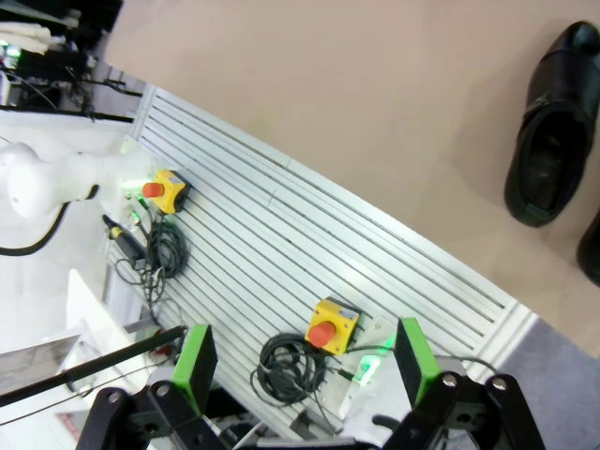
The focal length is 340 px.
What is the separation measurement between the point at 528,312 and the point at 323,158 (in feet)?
1.36

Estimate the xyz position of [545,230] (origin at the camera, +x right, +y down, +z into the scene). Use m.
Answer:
(0.296, -0.003, 0.334)

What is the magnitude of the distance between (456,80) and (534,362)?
1.25 m

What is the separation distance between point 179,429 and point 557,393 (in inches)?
62.04

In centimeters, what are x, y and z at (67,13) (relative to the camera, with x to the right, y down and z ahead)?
(-118.5, -112.2, 118.2)

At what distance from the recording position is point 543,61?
0.29 metres

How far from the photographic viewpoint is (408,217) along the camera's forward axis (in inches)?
16.51

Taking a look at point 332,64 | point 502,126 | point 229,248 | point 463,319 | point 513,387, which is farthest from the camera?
point 229,248

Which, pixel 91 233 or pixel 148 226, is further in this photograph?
pixel 91 233

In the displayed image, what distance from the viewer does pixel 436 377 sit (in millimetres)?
96

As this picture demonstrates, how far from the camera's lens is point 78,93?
247.0 centimetres

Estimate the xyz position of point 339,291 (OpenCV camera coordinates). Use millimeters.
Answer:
(75, 109, 622)

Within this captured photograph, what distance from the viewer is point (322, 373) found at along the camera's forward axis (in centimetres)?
63.9

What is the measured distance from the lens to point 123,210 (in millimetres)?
802

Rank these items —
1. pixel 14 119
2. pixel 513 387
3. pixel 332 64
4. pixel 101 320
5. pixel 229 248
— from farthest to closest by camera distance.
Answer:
pixel 14 119 > pixel 101 320 > pixel 229 248 > pixel 332 64 > pixel 513 387

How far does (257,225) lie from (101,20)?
1761 mm

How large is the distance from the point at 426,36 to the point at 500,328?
1.525 ft

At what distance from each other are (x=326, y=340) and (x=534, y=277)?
33.5 centimetres

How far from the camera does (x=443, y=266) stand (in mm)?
527

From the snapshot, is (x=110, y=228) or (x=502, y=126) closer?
(x=502, y=126)

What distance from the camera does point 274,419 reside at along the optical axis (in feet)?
2.39

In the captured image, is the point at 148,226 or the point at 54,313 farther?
the point at 54,313

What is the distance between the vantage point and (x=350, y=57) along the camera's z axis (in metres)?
0.43
